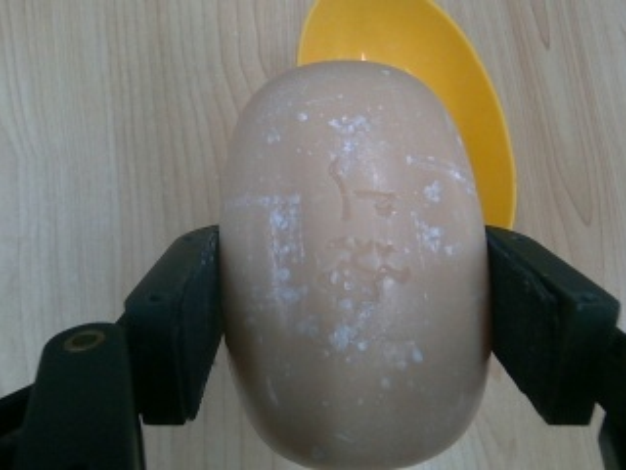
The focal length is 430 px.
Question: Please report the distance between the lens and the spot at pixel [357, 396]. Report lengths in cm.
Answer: Depth: 7.0 centimetres.

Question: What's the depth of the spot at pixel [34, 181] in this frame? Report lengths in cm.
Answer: 19.5 centimetres.

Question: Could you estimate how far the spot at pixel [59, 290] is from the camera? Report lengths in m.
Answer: That's 0.189 metres.

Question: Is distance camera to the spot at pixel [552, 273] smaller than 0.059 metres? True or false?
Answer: false

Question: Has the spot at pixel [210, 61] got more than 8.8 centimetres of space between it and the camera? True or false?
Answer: true

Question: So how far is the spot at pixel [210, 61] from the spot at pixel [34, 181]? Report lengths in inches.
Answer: The distance is about 3.9 inches.

